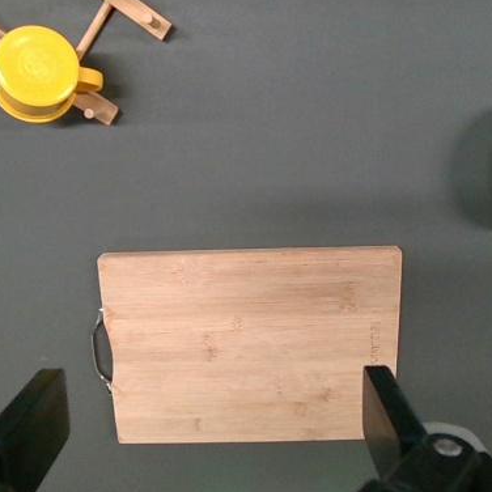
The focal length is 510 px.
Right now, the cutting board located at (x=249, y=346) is 16.6 inches from the gripper tips.
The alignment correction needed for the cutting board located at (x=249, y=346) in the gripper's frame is 0.4 inches to the right and 5.1 inches down.
